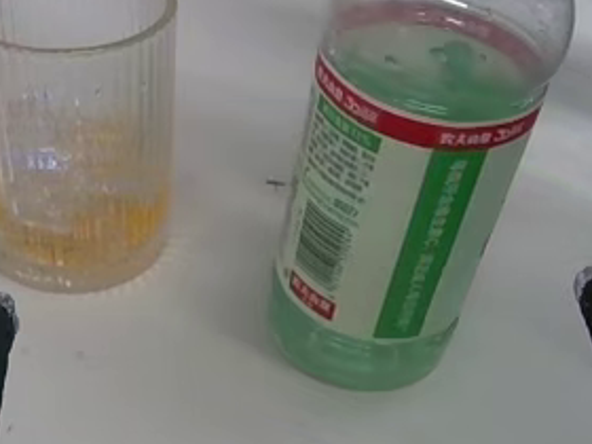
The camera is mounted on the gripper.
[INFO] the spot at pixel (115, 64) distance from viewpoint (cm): 23.2
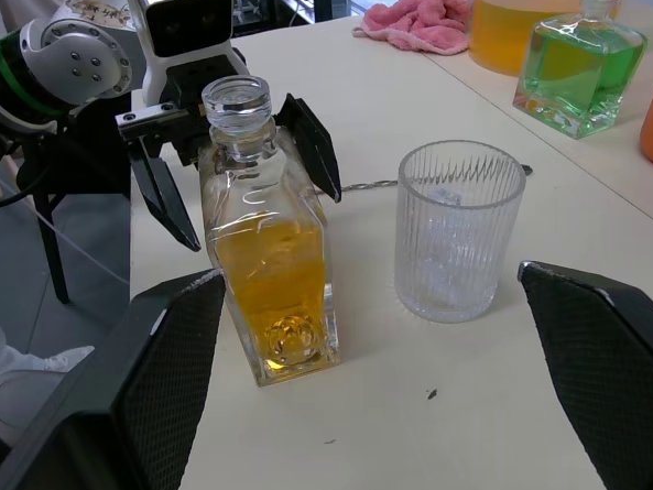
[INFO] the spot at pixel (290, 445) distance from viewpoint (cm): 22.5
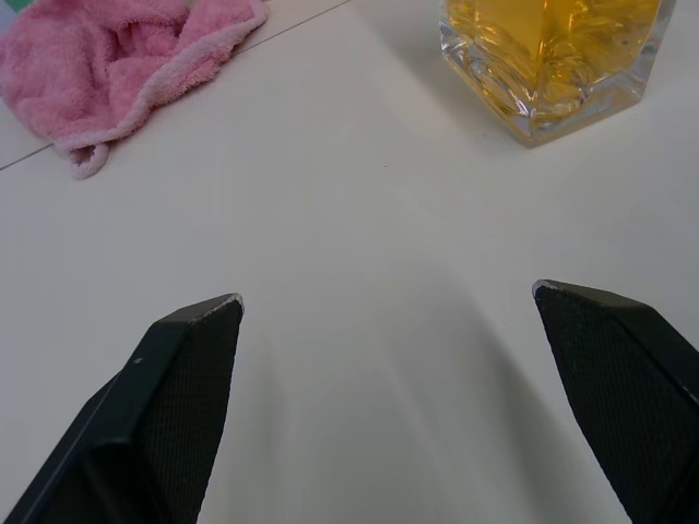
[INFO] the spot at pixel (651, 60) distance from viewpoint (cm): 16.4
